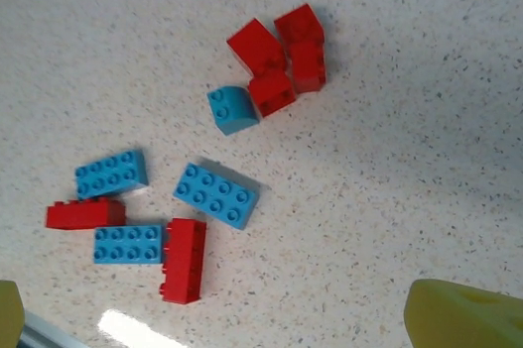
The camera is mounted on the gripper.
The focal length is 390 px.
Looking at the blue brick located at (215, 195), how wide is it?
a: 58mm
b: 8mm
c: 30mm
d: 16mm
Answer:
c
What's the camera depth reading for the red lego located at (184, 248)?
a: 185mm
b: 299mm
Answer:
b
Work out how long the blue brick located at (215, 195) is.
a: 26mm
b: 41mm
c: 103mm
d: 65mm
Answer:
d
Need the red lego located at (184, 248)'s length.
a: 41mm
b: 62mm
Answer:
b
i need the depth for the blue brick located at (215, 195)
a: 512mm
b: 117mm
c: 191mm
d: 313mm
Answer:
d
